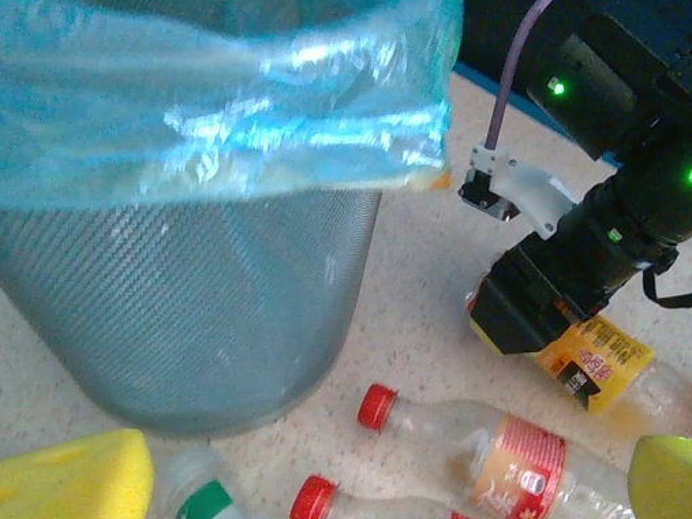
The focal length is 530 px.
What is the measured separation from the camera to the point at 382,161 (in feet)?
0.611

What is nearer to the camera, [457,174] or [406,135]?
[406,135]

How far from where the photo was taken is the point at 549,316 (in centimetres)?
33.5

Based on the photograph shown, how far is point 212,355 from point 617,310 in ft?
1.202

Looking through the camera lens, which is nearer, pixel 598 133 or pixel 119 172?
pixel 119 172

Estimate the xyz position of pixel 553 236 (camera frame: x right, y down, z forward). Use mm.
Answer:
(132, -14, 330)

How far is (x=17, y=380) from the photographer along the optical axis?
38.1cm

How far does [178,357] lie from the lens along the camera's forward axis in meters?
0.267

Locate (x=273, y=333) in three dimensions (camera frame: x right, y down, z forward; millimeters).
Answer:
(-38, 39, 282)

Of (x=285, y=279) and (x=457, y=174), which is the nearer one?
(x=285, y=279)

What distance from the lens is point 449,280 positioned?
0.471 meters

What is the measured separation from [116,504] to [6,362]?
1.204ft

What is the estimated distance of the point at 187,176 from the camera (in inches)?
5.96

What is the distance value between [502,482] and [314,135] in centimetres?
24.0

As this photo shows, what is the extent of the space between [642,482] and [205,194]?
5.06 inches

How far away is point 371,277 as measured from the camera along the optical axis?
18.40 inches

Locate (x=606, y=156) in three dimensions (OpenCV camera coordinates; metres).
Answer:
(0.308, -0.122, 0.608)

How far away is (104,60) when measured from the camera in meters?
0.134

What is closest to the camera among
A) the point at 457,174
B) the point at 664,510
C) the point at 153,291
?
the point at 664,510

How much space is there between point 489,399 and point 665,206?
0.194m

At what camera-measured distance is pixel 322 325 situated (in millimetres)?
316

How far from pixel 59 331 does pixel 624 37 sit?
313mm

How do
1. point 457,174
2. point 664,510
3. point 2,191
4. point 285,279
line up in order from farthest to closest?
1. point 457,174
2. point 285,279
3. point 2,191
4. point 664,510
